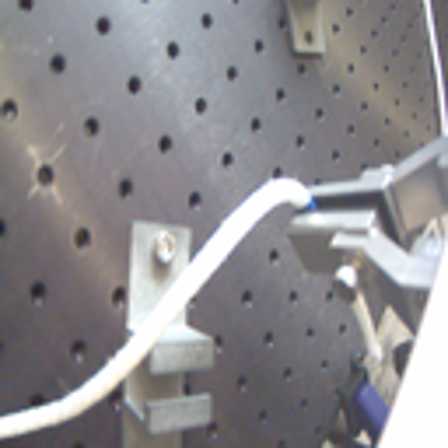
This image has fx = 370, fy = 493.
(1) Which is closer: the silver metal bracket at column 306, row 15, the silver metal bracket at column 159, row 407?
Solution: Closer: the silver metal bracket at column 159, row 407
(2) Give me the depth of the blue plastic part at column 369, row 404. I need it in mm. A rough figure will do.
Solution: Somewhere near 233 mm.
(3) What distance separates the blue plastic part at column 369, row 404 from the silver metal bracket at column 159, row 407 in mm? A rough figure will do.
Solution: 167 mm
